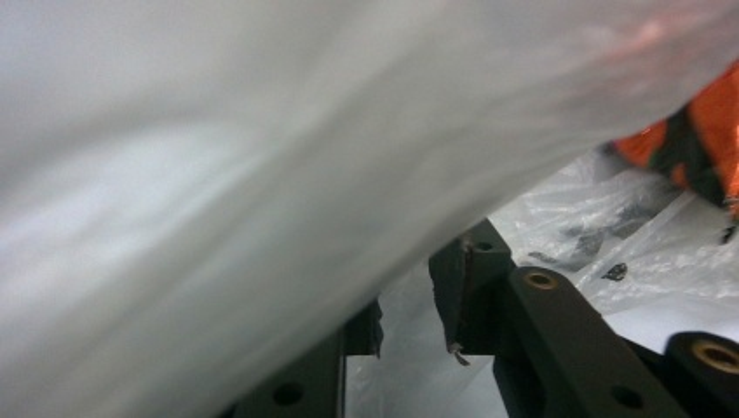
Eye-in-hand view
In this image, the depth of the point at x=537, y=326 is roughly 0.060 m.
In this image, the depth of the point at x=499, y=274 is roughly 0.076 m.
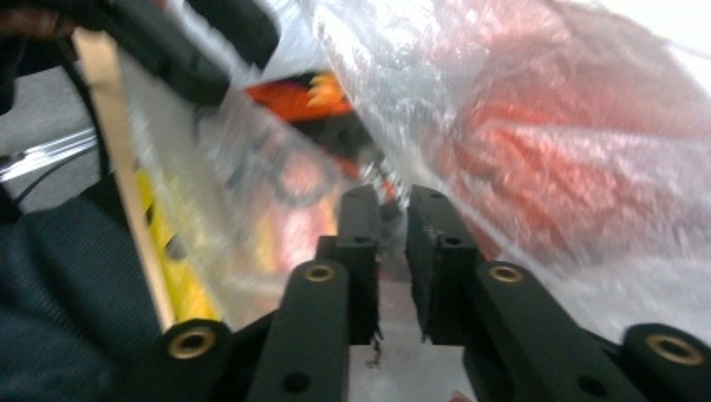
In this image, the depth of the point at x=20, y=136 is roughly 1.192 m.
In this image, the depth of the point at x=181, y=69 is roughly 0.116 m.
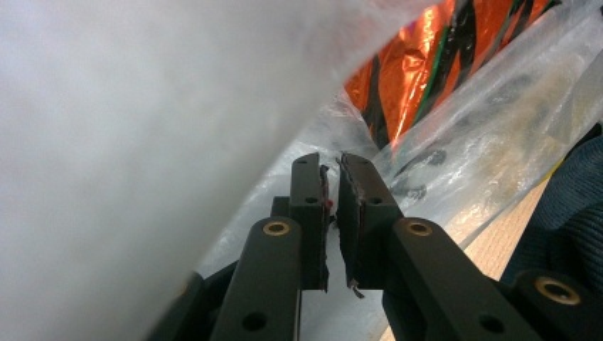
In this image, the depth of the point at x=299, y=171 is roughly 0.096 m.
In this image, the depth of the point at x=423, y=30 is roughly 0.128 m.
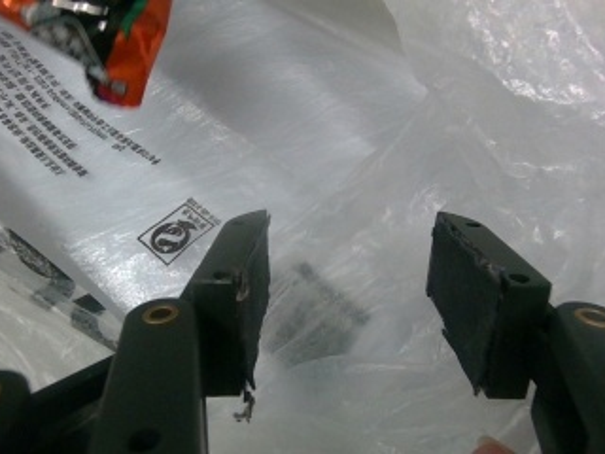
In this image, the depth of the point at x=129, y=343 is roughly 0.062 m.
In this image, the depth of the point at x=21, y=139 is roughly 0.156 m.
